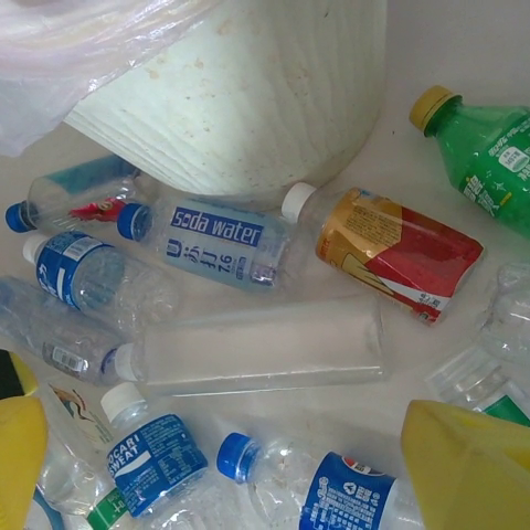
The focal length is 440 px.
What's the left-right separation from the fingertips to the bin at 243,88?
It's 0.9 cm right.
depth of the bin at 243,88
Approximately 20.8 cm.
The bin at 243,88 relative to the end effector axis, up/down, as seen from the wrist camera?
Move 5.4 cm up.
